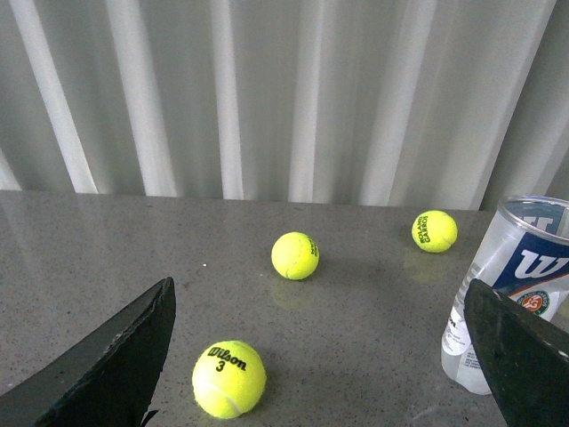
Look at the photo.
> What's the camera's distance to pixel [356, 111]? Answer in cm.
Roughly 63.9 centimeters.
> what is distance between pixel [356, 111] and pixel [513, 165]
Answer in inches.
12.9 inches
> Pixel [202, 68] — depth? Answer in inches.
23.7 inches.
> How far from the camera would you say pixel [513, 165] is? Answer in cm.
I'd estimate 68.2 centimeters.
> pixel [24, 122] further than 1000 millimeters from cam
no
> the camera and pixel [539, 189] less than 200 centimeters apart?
yes
